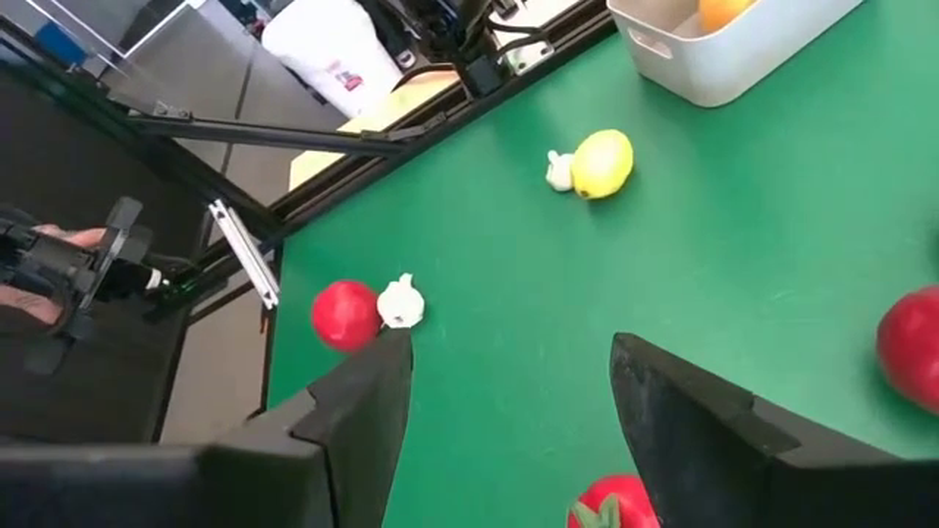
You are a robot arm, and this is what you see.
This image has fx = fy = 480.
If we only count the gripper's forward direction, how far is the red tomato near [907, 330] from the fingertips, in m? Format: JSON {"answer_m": 0.108}
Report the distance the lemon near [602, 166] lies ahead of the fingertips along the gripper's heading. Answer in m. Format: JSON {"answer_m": 0.309}
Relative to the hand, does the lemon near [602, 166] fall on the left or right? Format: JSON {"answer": "right"}
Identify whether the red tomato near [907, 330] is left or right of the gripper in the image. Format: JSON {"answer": "right"}
